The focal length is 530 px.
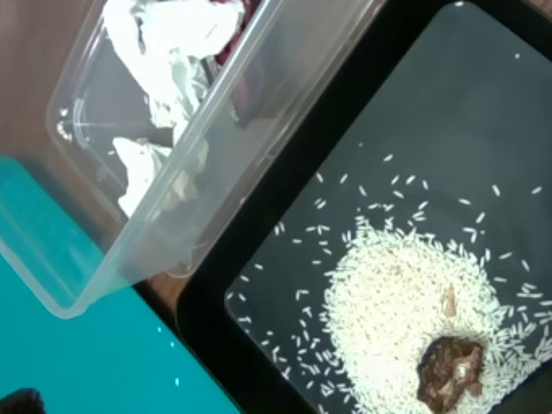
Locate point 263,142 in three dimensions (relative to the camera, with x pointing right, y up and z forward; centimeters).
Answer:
(-0.7, 3.9, 32.3)

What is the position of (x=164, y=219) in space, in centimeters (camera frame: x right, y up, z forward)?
(-6.1, -0.7, 29.1)

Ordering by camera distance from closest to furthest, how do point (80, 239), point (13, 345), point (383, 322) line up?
1. point (383, 322)
2. point (80, 239)
3. point (13, 345)

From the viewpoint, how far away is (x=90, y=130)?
42.2 centimetres

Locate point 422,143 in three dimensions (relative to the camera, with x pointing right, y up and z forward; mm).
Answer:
(82, 35, 291)

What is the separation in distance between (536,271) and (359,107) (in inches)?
5.20

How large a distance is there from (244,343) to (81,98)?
0.229 meters

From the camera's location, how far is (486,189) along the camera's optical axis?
0.906 feet

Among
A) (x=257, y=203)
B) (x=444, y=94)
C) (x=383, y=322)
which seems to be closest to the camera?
(x=444, y=94)

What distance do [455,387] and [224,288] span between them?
0.545 feet

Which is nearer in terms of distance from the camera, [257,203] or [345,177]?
[345,177]

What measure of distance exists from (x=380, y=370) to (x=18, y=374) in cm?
37.4

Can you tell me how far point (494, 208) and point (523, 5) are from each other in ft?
0.329

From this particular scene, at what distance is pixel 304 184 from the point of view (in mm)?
332

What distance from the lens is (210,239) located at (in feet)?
1.187

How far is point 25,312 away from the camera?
1.627 feet

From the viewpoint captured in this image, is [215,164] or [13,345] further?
[13,345]

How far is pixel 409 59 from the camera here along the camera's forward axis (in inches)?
11.43

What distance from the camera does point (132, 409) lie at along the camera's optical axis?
43.4 centimetres

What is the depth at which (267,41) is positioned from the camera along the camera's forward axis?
0.239 m

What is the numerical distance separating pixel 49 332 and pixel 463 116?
1.313ft

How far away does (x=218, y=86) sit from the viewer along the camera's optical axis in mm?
233

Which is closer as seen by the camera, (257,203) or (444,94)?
(444,94)
